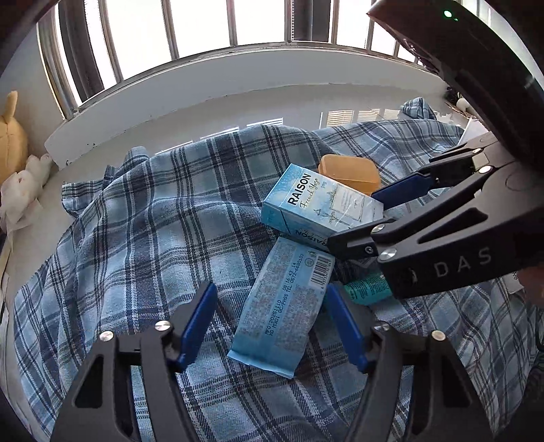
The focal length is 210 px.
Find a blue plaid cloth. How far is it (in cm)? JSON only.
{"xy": [170, 221], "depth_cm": 16.7}
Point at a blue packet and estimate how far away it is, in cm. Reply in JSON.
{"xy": [282, 306], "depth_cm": 11.3}
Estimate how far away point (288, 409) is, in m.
0.094
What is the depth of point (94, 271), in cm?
13.7
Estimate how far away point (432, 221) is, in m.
0.069
